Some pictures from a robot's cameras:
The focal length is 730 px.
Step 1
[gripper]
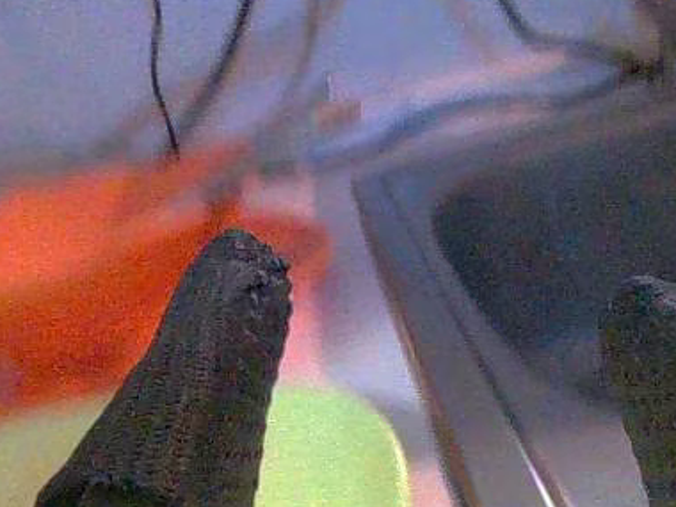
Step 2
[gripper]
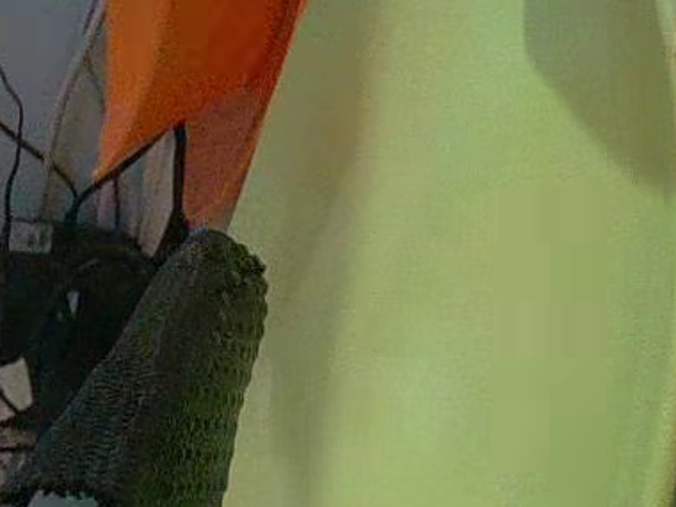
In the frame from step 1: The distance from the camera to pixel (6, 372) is 31.8 centimetres.
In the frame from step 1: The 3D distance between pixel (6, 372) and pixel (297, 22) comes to 31.5 centimetres.
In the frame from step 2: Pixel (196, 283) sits 9.0 centimetres from the camera.
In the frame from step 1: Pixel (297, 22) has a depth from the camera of 51.6 centimetres.
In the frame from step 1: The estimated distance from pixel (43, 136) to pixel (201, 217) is 24.4 centimetres.
